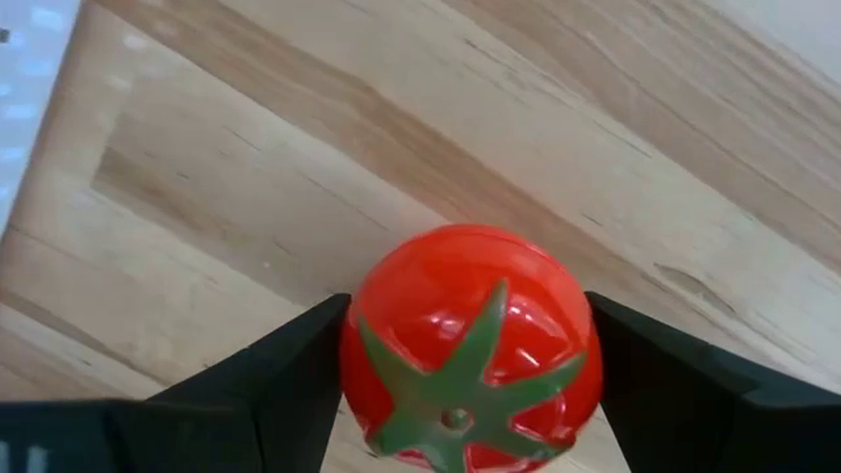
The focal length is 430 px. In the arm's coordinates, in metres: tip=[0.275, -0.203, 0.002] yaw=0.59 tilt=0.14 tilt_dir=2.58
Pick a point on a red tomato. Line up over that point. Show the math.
Red tomato: pixel (467, 347)
Spot straight below the gripper: (470, 310)
Gap right in the image ~ -0.002 m
Gap up in the image ~ 0.007 m (measured parallel to the ground, though from here the point appears below the landing spot)
Image right, in the arm's axes = (cos(yaw), sin(yaw)) = (cos(0.59), sin(0.59)) = (0.831, 0.556)
Image up, in the arm's axes = (-sin(yaw), cos(yaw)) = (-0.556, 0.831)
Move = gap right * image right + gap up * image up = -0.002 * (0.831, 0.556) + 0.007 * (-0.556, 0.831) = (-0.006, 0.005) m
Goal = tip + move = (0.275, -0.203) + (-0.006, 0.005) = (0.269, -0.198) m
Distance to move = sqrt((-0.006)**2 + 0.005**2) = 0.008 m
Lined up before the move (within 0.02 m)? 0.008 < 0.02, so yes
